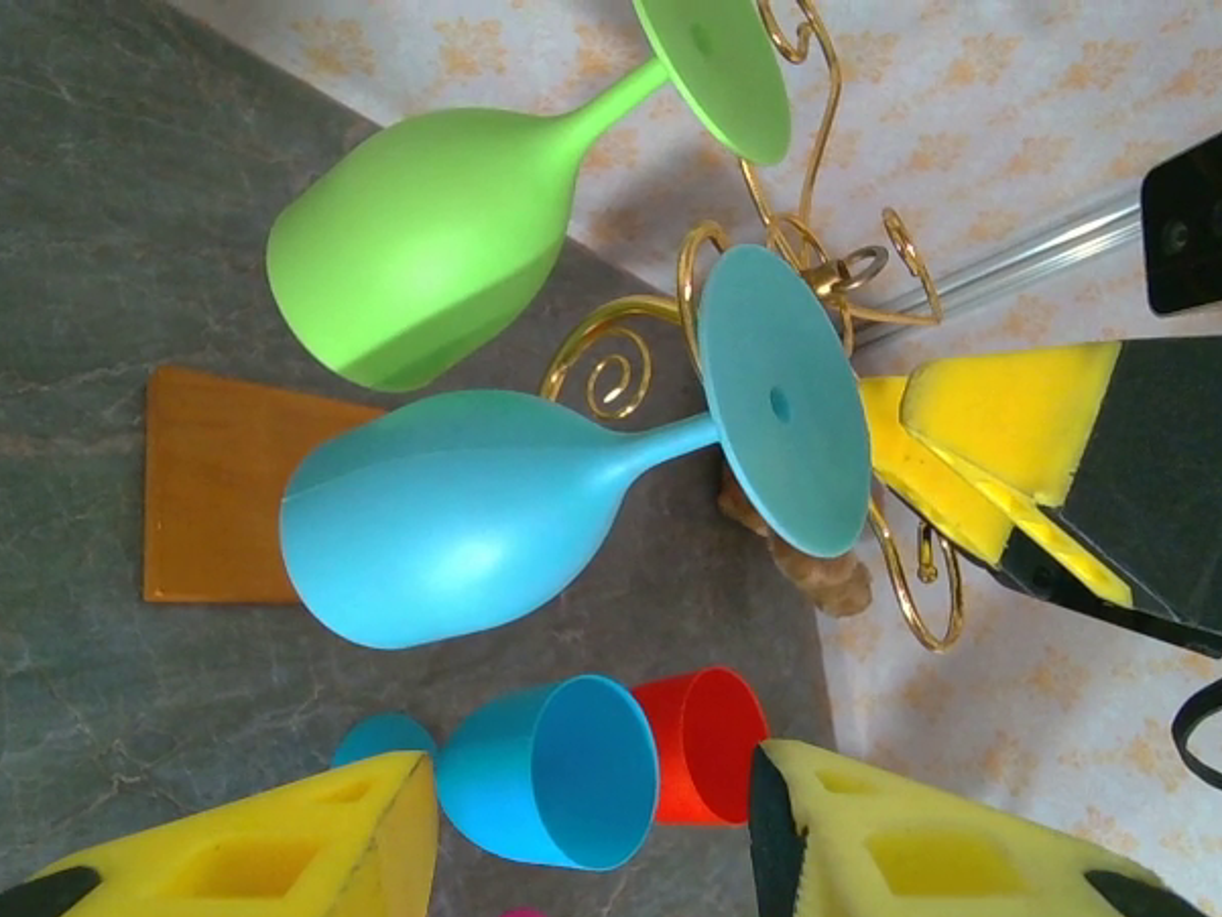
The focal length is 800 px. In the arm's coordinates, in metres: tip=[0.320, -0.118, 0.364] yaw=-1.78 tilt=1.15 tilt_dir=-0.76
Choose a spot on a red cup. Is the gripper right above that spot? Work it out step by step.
Red cup: at (706, 716)
Spot straight below the gripper: left of the image
Gap right in the image ≈ 0.318 m
Gap up in the image ≈ 0.068 m
Image right, in the arm's axes = (cos(yaw), sin(yaw)) = (cos(-1.78), sin(-1.78)) = (-0.208, -0.978)
Image up, in the arm's axes = (-sin(yaw), cos(yaw)) = (0.978, -0.208)
Move = gap right · image right + gap up · image up = 0.318 · (-0.208, -0.978) + 0.068 · (0.978, -0.208) = (0.000, -0.325) m
Target = tip + move = (0.320, -0.118) + (0.000, -0.325) = (0.320, -0.443) m
Length of the move = √(0.000² + (-0.325)²) = 0.325 m
Lined up (within 0.02 m)? 0.325 ≥ 0.02, so no
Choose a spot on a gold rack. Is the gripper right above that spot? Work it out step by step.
Gold rack: at (832, 279)
Spot straight below the gripper: left of the image
Gap right in the image ≈ 0.140 m
Gap up in the image ≈ 0.170 m
Image right, in the arm's axes = (cos(yaw), sin(yaw)) = (cos(-1.78), sin(-1.78)) = (-0.208, -0.978)
Image up, in the arm's axes = (-sin(yaw), cos(yaw)) = (0.978, -0.208)
Move = gap right · image right + gap up · image up = 0.140 · (-0.208, -0.978) + 0.170 · (0.978, -0.208) = (0.137, -0.172) m
Target = tip + move = (0.320, -0.118) + (0.137, -0.172) = (0.457, -0.290) m
Length of the move = √(0.137² + (-0.172)²) = 0.220 m
Lined up (within 0.02 m)? 0.220 ≥ 0.02, so no
